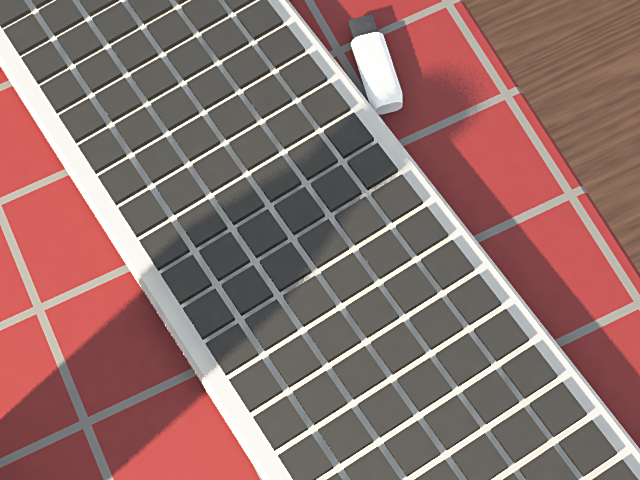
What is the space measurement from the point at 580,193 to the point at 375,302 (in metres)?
0.108

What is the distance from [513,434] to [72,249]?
0.211 m

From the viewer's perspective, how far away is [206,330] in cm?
53.2

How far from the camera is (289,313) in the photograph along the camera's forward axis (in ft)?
1.758

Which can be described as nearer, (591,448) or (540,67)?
(591,448)

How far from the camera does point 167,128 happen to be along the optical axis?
57.6cm

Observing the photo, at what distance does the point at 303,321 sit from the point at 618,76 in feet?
3.013

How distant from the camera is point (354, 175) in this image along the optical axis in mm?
561

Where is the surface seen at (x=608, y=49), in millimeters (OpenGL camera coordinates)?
(311, 205, -1379)

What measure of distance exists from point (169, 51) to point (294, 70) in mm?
61

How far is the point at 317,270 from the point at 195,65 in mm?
117

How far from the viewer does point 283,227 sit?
0.553 meters

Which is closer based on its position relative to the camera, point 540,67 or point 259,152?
point 259,152

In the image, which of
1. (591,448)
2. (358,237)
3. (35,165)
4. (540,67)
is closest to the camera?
(591,448)

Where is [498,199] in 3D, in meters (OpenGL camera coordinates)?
(0.079, 0.018, -0.566)

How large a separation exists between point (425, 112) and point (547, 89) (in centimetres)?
80.7

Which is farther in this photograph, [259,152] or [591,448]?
[259,152]

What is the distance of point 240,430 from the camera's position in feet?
1.693

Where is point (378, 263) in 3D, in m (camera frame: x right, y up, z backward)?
(0.025, -0.010, -0.539)

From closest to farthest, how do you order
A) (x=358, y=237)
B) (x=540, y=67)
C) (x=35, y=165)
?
(x=358, y=237), (x=35, y=165), (x=540, y=67)

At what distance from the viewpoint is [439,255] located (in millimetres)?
539

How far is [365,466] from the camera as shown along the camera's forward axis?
0.503 meters

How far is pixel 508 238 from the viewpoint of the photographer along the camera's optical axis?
558 millimetres
